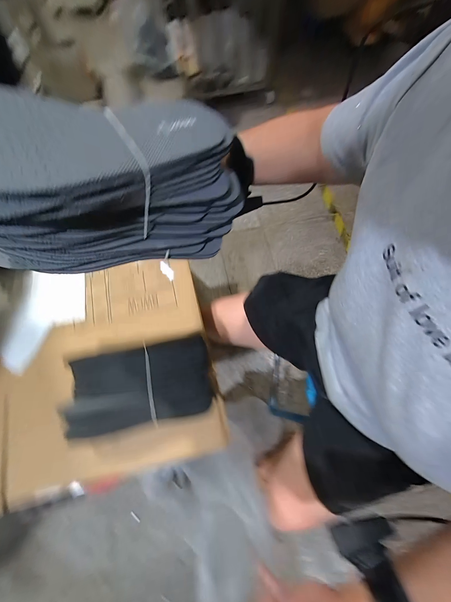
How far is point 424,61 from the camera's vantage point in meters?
0.182

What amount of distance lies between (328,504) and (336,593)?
177mm

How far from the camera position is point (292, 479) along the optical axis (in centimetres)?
48.1

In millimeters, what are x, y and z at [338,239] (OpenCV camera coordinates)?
(581, -318, 1223)

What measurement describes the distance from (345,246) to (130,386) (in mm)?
1211

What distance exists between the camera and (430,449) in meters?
0.197

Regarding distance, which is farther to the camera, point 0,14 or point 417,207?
point 0,14

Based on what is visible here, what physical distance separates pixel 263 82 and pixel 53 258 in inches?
76.32

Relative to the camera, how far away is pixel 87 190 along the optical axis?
0.160 meters

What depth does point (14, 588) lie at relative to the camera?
2.569ft

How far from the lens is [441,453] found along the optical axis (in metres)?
0.190

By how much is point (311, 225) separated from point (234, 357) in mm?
791

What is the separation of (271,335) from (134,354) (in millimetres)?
268

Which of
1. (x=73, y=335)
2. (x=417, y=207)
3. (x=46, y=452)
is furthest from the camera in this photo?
(x=73, y=335)

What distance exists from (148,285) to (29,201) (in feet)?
1.159

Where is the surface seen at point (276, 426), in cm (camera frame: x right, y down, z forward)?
(16.5, 40.6, 76.5)

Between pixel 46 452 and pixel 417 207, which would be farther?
pixel 46 452

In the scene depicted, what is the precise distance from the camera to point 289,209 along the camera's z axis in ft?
4.209

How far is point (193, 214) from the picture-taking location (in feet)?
0.800

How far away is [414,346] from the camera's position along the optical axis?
0.641ft

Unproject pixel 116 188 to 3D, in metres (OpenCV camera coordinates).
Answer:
(-0.080, -0.082, 0.172)

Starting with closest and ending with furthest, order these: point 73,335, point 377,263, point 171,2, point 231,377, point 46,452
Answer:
point 377,263 → point 46,452 → point 73,335 → point 231,377 → point 171,2

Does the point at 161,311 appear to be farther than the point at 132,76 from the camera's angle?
No
